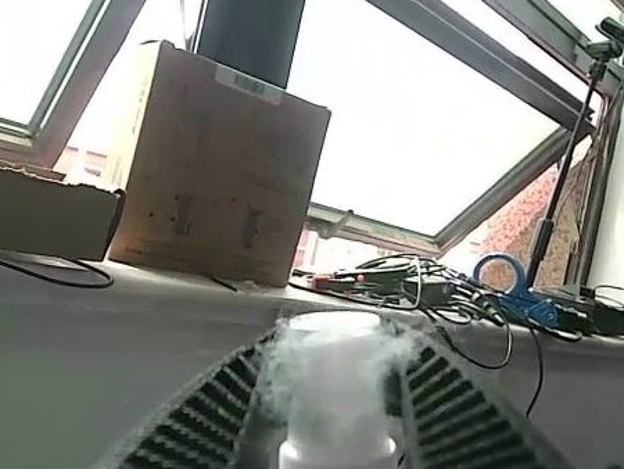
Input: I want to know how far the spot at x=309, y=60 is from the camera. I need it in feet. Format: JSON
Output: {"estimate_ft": 4.0}
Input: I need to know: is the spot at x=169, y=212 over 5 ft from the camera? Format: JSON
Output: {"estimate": false}
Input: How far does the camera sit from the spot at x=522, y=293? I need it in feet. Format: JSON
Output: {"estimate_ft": 3.5}
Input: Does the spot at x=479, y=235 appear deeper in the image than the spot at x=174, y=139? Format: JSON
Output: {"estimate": true}
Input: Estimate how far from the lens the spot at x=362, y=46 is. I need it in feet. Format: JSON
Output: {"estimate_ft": 4.0}
